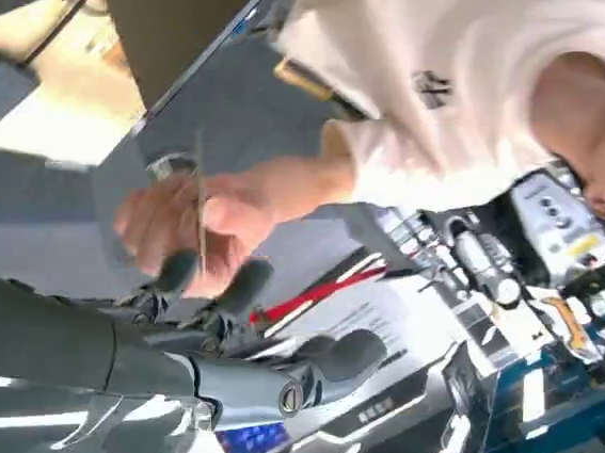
1. How much greater is the camera distance to the surface at (587, 223) than to the surface at (35, 91)?
How much farther the surface at (587, 223) is than the surface at (35, 91) from the camera: 135.0 centimetres.
2. Depth-wise, which is further back, the surface at (466, 230) or the surface at (57, 71)?
Looking at the surface at (466, 230) and the surface at (57, 71), the one further back is the surface at (466, 230).
3. Hey, which is nearer the camera, the surface at (94, 89) or the surface at (578, 343)?
Comparing how far the surface at (94, 89) and the surface at (578, 343) are from the camera, the nearer is the surface at (94, 89).
4. What's the camera's distance to the surface at (132, 29)?
The camera sees the surface at (132, 29) at a depth of 26.2 centimetres.
5. How much distance lies between the surface at (35, 91) and the surface at (466, 230), point to point?
Measured point to point, the surface at (35, 91) and the surface at (466, 230) are 169.6 centimetres apart.
